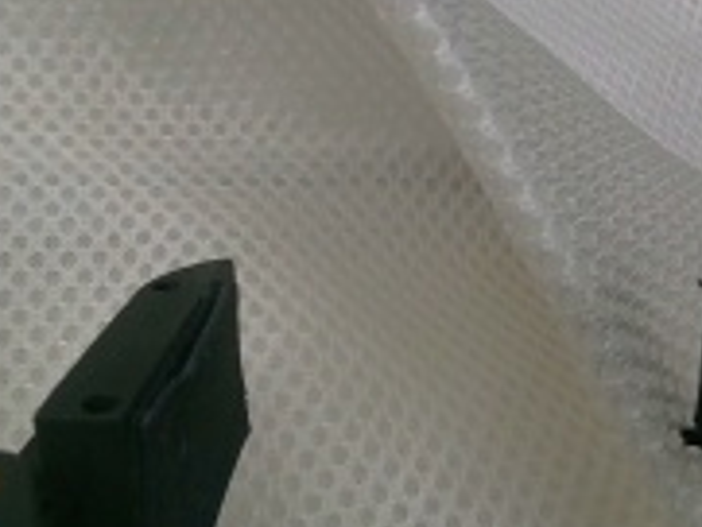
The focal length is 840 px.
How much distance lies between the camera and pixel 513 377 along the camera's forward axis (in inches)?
6.40

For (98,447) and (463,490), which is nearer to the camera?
(98,447)

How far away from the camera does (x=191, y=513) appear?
3.42 inches

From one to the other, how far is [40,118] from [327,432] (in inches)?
3.38

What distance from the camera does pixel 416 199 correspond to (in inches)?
6.95

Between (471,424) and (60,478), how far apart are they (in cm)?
9.8

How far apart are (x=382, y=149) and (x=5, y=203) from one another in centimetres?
7.4

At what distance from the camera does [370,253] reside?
0.174 m

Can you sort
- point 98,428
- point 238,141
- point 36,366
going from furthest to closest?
point 238,141, point 36,366, point 98,428

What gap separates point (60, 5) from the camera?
178mm

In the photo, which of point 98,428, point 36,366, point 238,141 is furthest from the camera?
point 238,141

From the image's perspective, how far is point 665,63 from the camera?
208 millimetres

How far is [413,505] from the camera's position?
14.5cm

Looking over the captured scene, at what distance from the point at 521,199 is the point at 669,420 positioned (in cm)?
3.8

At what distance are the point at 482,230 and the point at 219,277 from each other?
7.8 cm

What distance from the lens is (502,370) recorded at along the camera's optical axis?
0.163 meters

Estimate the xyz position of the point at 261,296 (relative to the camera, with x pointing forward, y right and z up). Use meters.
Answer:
(0.165, -0.017, -0.006)

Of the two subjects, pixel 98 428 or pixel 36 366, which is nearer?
pixel 98 428

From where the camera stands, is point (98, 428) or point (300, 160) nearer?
point (98, 428)

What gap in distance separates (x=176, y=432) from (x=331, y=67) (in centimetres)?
10.4

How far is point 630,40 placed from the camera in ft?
0.687

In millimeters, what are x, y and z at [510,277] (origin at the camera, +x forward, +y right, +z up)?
(171, 33, -3)

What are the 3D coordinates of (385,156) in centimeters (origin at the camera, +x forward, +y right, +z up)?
(17.6, 0.8, 2.2)
